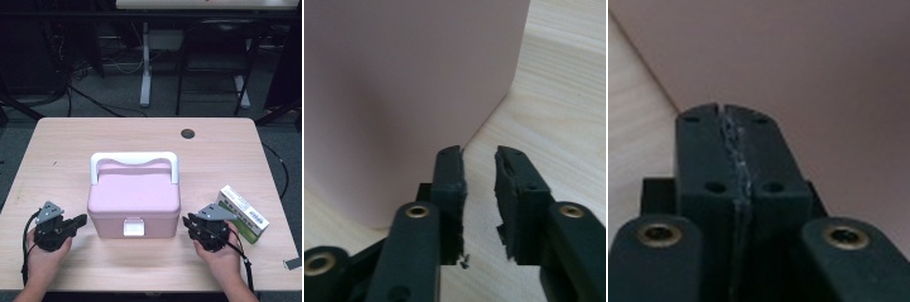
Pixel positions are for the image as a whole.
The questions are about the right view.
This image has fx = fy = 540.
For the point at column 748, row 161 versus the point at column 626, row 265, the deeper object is the point at column 748, row 161.
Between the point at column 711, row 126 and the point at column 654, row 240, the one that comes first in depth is the point at column 654, row 240.
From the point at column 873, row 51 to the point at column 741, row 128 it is 1.1 in.
